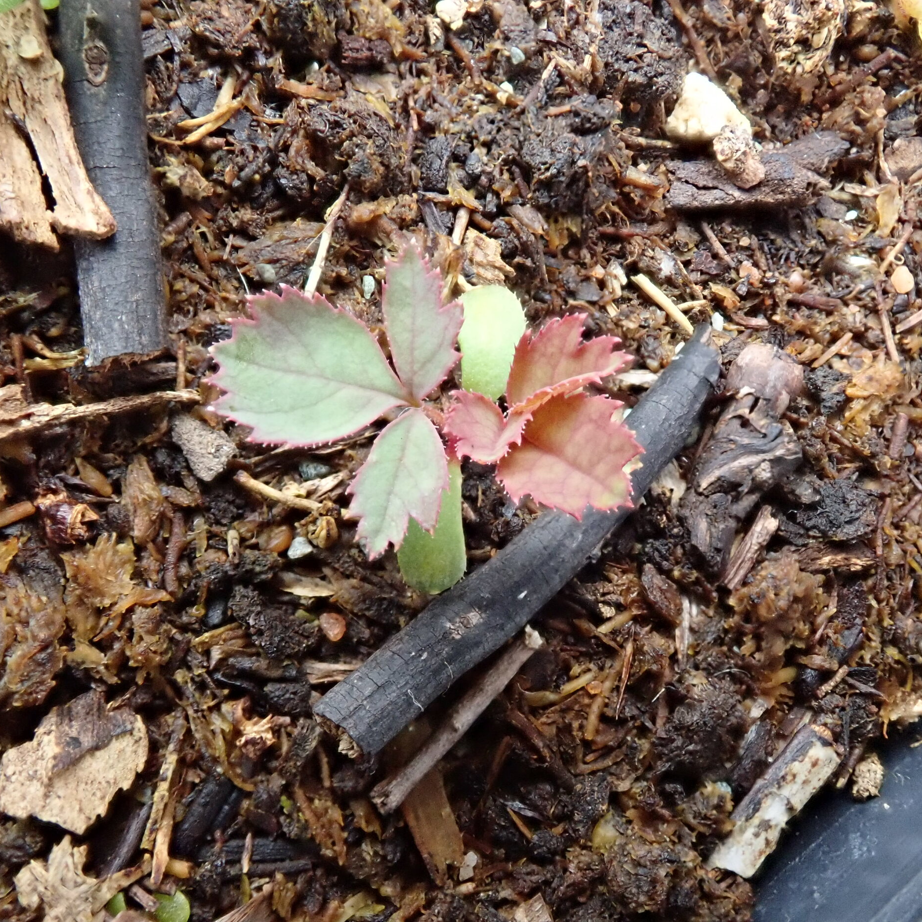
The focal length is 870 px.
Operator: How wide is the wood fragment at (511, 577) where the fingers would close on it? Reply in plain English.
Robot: Looks like 0.005 m.
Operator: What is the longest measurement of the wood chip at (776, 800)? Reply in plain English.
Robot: My estimate is 0.015 m.
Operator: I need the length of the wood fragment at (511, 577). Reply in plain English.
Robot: My estimate is 0.041 m.
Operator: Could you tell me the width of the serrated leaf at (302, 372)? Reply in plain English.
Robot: That'd be about 0.014 m.
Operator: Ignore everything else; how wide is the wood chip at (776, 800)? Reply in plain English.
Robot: About 0.004 m.
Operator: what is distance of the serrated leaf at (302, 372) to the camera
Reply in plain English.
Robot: That's 0.059 m.
